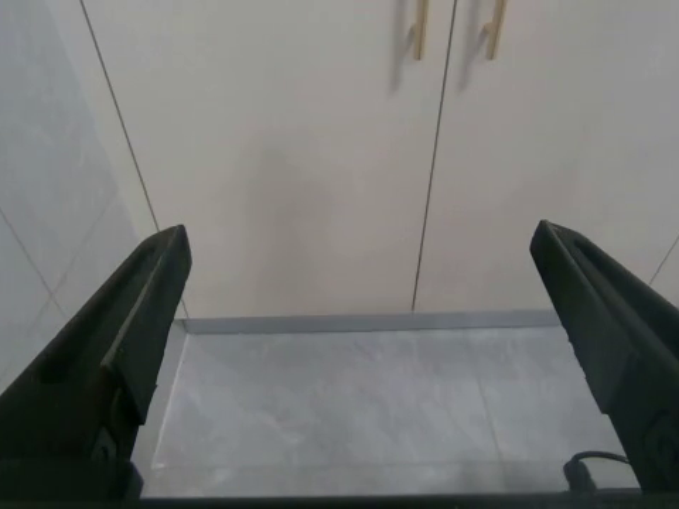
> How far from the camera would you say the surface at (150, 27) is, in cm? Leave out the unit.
43.2
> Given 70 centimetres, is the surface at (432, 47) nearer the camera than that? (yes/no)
Yes
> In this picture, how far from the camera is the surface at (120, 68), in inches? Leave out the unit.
17.8
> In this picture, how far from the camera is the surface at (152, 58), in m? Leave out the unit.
0.450
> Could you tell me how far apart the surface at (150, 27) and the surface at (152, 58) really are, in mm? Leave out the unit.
29
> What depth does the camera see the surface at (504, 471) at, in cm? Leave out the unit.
67.6
